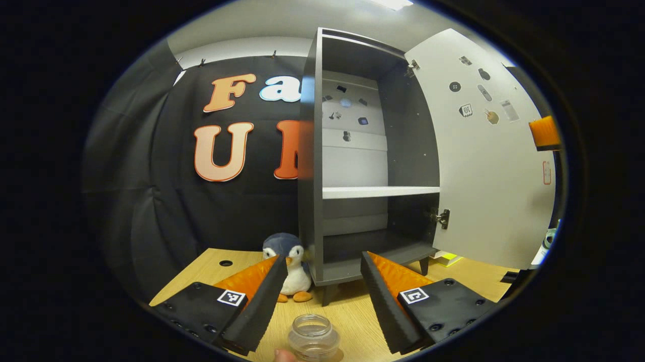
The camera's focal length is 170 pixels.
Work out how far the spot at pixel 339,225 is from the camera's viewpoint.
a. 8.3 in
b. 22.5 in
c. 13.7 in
b. 22.5 in
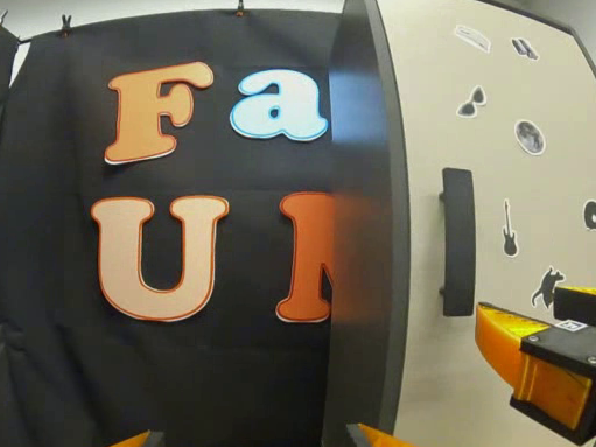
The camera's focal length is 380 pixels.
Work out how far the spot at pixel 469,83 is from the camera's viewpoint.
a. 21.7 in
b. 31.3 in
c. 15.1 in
c. 15.1 in
